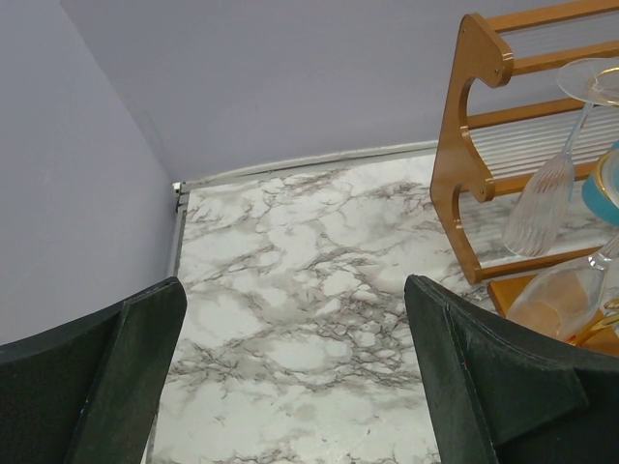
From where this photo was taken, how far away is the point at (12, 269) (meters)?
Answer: 0.365 m.
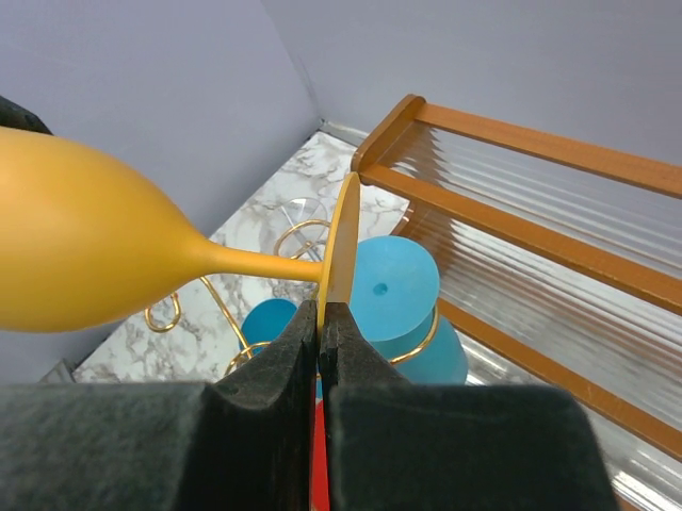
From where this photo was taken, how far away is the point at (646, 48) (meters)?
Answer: 0.380 m.
